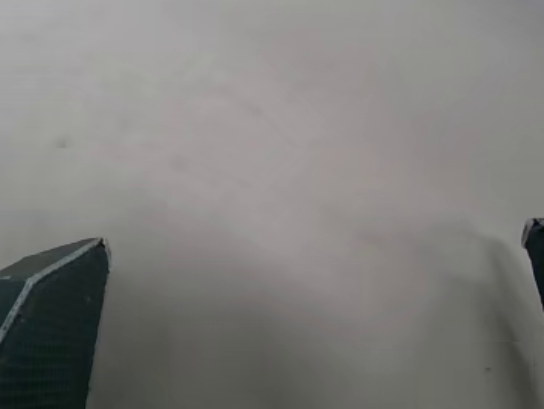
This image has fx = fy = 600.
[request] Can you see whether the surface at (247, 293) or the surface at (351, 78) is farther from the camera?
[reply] the surface at (351, 78)
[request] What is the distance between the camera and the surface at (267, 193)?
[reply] 0.119 meters
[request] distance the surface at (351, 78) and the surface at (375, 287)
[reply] 0.053 meters
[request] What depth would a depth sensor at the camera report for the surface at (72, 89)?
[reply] 0.131 meters
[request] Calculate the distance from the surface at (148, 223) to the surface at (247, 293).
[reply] 0.024 meters
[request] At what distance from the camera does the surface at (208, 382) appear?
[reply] 0.095 meters
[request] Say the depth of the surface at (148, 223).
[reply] 0.114 meters
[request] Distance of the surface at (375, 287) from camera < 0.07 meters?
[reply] no
